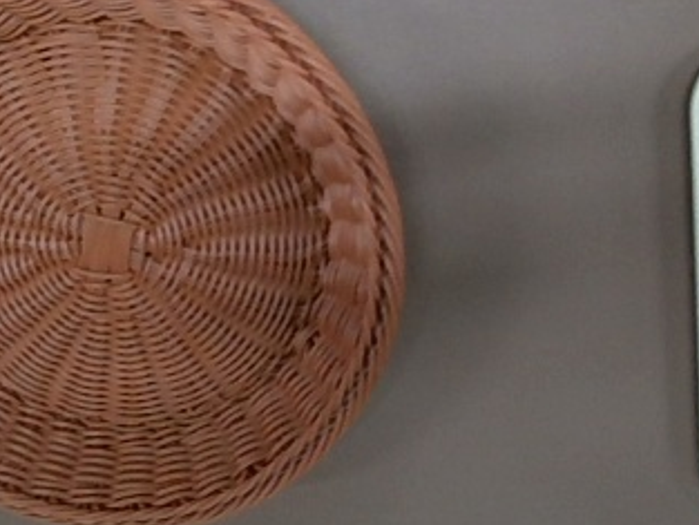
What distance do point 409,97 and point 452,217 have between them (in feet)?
0.215

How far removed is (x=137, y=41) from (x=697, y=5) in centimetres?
26.5

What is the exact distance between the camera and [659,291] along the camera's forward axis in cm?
46.2

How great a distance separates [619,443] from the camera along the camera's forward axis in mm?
489

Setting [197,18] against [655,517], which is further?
[655,517]

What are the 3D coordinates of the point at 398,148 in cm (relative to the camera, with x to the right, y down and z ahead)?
(2.4, -5.7, 43.9)

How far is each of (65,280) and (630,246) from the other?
0.294 m

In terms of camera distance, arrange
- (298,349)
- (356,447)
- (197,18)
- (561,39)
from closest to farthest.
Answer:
1. (197,18)
2. (561,39)
3. (298,349)
4. (356,447)

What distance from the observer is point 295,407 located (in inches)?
17.40

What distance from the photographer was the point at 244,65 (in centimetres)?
40.5

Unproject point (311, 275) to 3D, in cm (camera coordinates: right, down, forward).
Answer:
(-2.0, 0.7, 44.4)

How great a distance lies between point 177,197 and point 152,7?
9.2cm

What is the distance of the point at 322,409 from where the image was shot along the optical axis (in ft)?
1.395

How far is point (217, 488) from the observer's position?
0.444 m

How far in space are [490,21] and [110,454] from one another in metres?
0.299

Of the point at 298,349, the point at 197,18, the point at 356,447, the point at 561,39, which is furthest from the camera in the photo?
the point at 356,447

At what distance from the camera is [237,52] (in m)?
0.397

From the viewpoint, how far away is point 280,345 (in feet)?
1.493

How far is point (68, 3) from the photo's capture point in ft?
1.277

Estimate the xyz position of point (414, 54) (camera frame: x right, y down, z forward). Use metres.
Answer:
(0.031, -0.100, 0.425)

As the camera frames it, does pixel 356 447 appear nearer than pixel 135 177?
No

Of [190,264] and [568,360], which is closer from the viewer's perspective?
[190,264]

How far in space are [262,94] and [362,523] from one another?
0.256 m
